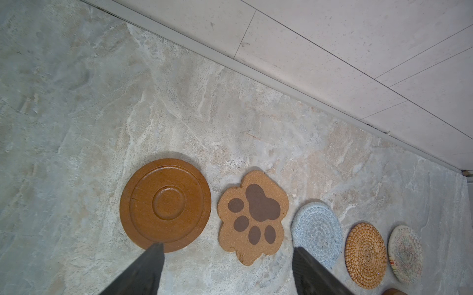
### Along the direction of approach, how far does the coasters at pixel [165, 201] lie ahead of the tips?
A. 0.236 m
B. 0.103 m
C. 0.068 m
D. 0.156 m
B. 0.103 m

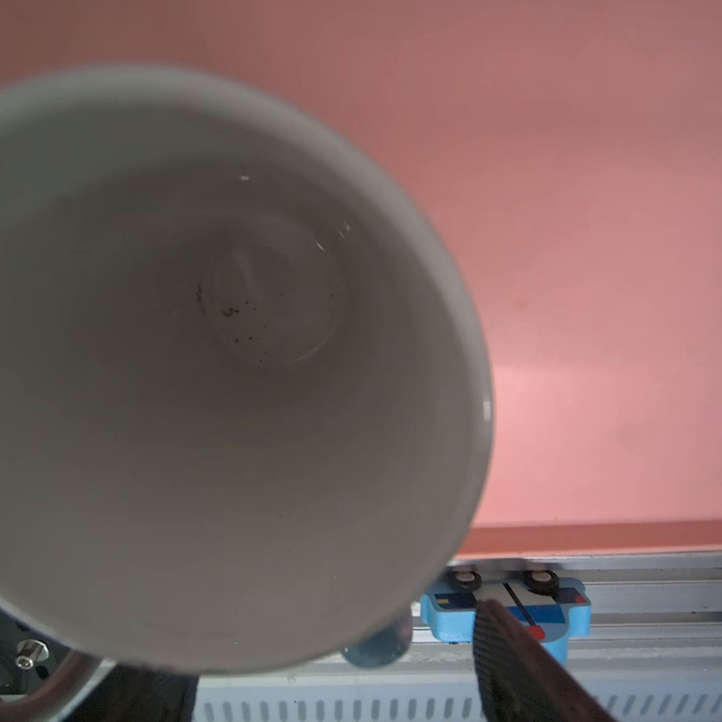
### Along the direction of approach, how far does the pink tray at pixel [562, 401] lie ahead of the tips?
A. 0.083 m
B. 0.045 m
A. 0.083 m

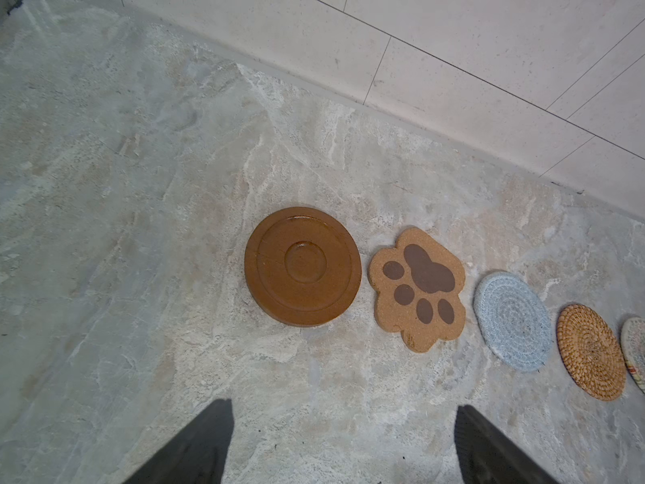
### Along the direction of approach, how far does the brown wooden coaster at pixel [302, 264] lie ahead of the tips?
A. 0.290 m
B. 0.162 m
B. 0.162 m

